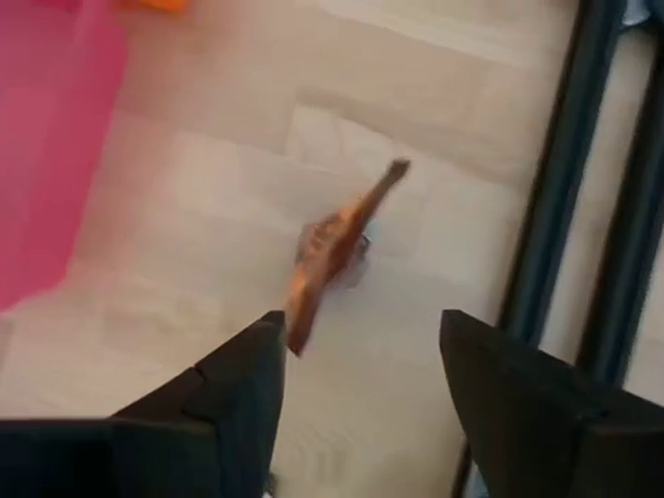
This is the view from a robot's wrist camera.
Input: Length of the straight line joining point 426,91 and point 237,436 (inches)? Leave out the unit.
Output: 10.2
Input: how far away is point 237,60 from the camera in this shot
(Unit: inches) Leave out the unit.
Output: 10.8
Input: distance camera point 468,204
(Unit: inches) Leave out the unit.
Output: 11.0
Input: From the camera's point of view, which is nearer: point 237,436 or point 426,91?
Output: point 237,436
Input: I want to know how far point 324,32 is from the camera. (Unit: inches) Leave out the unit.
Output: 10.9
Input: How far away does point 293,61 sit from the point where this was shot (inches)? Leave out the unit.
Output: 10.8
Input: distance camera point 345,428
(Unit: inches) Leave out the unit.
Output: 10.6
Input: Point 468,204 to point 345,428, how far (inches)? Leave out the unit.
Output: 6.2
